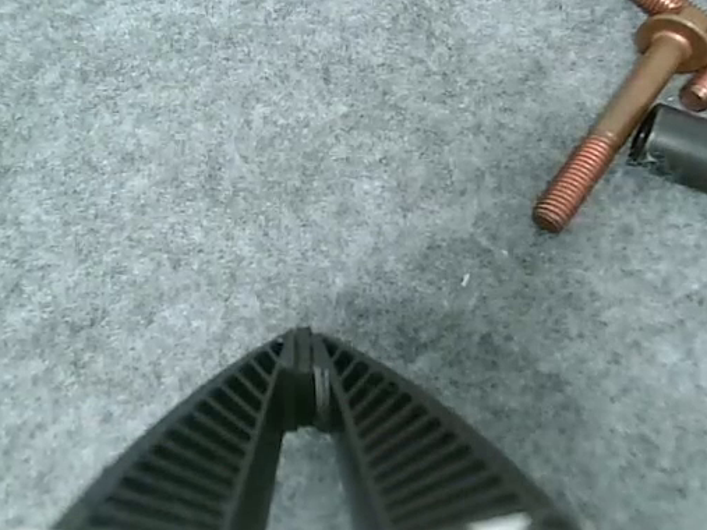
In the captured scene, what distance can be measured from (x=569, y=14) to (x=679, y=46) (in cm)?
3.4

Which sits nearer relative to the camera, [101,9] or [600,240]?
[600,240]

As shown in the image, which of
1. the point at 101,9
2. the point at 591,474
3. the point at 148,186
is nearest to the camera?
the point at 591,474

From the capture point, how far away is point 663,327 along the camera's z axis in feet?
0.525

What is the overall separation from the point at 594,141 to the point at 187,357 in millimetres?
121

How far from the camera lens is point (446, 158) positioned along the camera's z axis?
0.177 meters

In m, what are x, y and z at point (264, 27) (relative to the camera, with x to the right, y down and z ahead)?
(-0.028, -0.074, 0.194)

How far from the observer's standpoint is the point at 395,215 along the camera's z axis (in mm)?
172

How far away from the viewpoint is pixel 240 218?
17.3 centimetres

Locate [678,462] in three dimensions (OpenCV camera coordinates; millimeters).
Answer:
(76, 46, 150)

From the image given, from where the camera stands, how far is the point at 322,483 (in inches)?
5.91

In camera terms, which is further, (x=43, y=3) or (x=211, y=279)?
(x=43, y=3)

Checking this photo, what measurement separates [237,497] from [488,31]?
0.158 m

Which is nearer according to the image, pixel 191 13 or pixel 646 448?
pixel 646 448

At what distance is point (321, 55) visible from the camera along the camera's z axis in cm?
19.0

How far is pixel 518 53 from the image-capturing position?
18.8cm

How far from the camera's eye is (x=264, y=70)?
188mm

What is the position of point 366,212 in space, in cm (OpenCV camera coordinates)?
(0.3, -1.4, 17.2)

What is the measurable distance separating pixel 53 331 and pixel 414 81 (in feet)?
0.399

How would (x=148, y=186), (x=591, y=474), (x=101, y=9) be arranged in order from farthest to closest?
(x=101, y=9)
(x=148, y=186)
(x=591, y=474)

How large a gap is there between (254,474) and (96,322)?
9.1 cm

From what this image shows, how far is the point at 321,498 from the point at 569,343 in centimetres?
7.1

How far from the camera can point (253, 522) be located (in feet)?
0.294
